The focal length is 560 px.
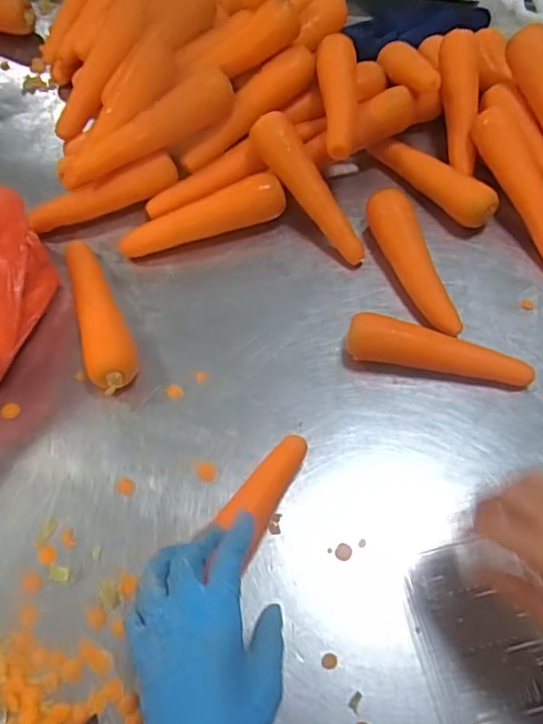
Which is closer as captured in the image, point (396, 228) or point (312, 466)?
point (312, 466)

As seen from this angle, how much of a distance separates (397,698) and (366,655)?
36 mm

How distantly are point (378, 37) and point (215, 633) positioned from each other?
76.0 centimetres

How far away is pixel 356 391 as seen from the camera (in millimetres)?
557

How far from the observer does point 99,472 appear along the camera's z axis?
51.8cm

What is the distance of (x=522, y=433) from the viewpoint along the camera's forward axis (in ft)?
1.777

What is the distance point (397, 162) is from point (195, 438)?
0.397m

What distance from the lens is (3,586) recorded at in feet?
1.526

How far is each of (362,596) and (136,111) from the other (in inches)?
21.43

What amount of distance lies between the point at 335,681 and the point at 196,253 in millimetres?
448

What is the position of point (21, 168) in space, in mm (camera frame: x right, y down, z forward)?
(-336, -261, 760)

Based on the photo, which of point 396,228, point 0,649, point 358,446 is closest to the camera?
point 0,649

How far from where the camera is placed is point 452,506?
1.653 ft

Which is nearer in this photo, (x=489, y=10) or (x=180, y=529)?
(x=180, y=529)

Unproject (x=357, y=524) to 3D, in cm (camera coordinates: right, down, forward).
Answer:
(7.4, 14.2, 49.1)

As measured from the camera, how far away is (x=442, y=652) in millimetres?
436

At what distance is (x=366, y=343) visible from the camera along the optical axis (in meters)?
0.546

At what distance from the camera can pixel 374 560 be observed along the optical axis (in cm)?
47.8

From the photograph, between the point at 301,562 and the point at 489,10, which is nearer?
the point at 301,562

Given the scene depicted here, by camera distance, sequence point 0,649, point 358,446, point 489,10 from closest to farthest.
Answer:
point 0,649
point 358,446
point 489,10

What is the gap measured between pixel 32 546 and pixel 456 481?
37.7 centimetres

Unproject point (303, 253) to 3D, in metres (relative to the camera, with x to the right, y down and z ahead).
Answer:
(0.036, -0.122, 0.638)

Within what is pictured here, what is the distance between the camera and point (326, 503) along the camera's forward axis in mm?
498
